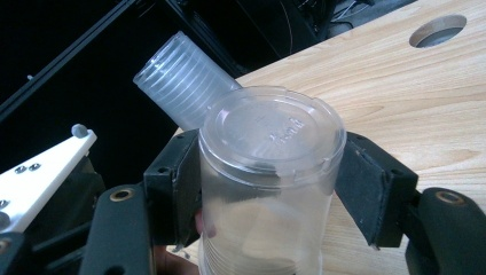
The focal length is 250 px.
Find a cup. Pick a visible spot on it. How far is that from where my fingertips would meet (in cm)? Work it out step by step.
Where the fingertips would meet: pixel (262, 156), depth ≈ 11.2 cm
Cup: pixel (272, 133), depth ≈ 9.2 cm
Forward = object depth - fingertip depth = 9.2 - 11.2 = -2.0 cm
Right of the fingertips ≈ 0.2 cm
Down from the fingertips ≈ -1.0 cm
Total distance = sqrt(forward^2 + right^2 + down^2) = sqrt((-2.0)^2 + 0.2^2 + (-1.0)^2) = 2.2 cm
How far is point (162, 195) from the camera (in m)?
0.076
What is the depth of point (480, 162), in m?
0.169
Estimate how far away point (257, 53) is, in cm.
170.4
